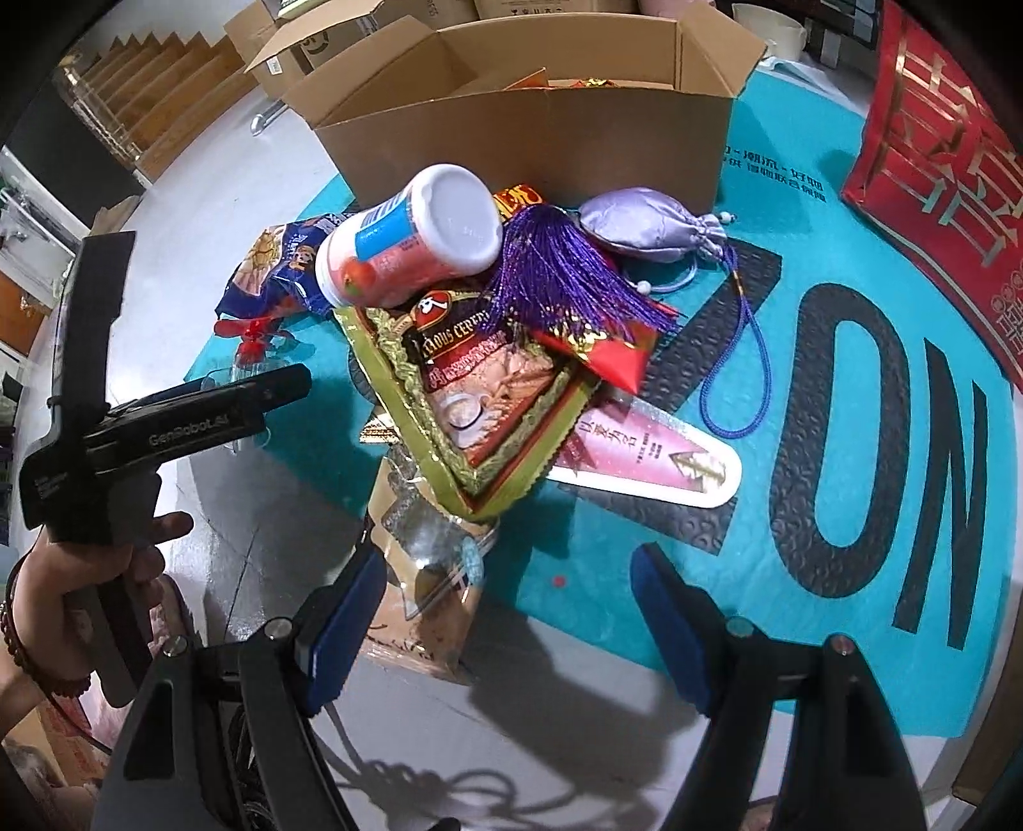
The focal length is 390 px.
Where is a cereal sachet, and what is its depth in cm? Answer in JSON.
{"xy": [486, 390], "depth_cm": 13.9}
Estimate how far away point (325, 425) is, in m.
0.194
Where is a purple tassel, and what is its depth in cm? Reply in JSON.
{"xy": [563, 275], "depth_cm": 14.2}
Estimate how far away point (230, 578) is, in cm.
18.5
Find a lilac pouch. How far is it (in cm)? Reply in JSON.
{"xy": [653, 224], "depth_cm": 14.8}
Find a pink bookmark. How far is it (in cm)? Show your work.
Location: (646, 454)
Endpoints: (640, 497), (657, 408)
Apparent size = sqrt((657 - 640)**2 + (497 - 408)**2) = 91 px
Real size ~ 3.6 cm
Distance = focal length * real size / apparent size = 390 * 3.6 / 91 = 15.4 cm
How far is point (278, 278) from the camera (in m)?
0.177
